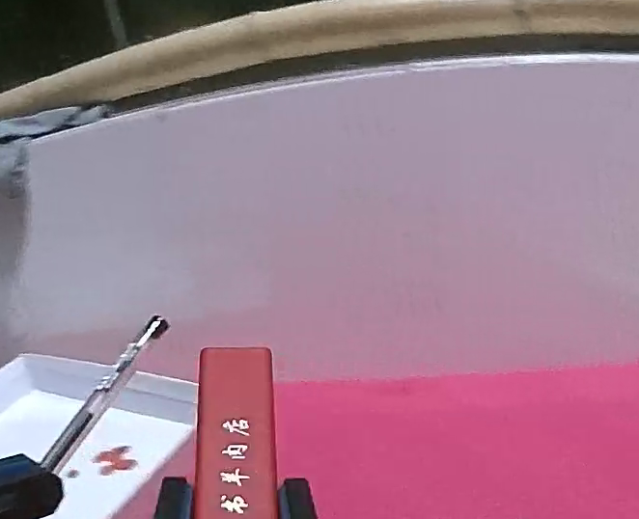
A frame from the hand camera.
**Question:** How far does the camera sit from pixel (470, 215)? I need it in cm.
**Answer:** Approx. 43.6 cm.

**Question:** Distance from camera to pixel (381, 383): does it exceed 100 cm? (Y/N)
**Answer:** N.

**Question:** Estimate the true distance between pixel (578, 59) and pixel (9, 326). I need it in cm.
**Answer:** Approx. 57.1 cm.

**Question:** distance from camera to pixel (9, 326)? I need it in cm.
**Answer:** Approx. 54.5 cm.

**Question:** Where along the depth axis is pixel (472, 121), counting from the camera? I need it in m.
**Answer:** Approx. 0.413 m.

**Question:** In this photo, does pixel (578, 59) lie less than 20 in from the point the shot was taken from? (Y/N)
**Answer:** Y.

